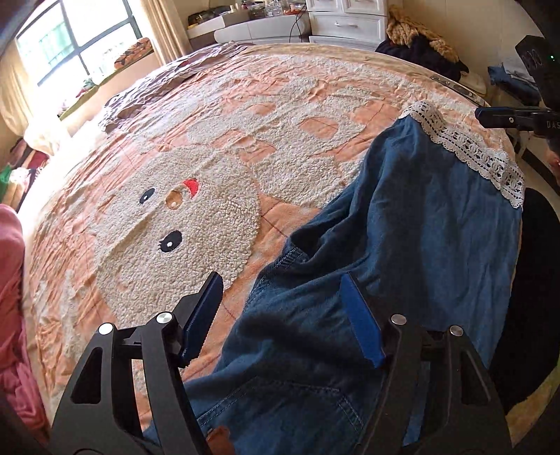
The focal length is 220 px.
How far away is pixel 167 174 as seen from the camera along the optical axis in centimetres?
28.5

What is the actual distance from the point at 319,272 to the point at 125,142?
56.3 centimetres

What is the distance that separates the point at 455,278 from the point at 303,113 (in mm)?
295

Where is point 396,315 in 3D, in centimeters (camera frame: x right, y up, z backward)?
(4.8, -3.7, -7.3)

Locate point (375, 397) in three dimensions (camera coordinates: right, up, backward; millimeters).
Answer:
(61, -110, -93)

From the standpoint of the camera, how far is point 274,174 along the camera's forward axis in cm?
23.9

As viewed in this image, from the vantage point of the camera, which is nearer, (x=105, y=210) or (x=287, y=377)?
(x=287, y=377)

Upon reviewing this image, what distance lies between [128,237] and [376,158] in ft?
1.01

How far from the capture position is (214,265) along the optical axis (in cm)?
19.1

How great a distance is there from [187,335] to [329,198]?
0.17 meters

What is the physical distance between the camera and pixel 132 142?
403 mm

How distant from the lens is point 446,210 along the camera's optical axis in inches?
6.05

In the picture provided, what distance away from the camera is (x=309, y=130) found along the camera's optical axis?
0.905 feet

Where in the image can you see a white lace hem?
[469, 154]

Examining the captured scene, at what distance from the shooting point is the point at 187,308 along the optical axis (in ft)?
0.26

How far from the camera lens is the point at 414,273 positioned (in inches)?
5.00

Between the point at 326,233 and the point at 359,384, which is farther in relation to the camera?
the point at 326,233

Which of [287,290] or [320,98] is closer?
[287,290]
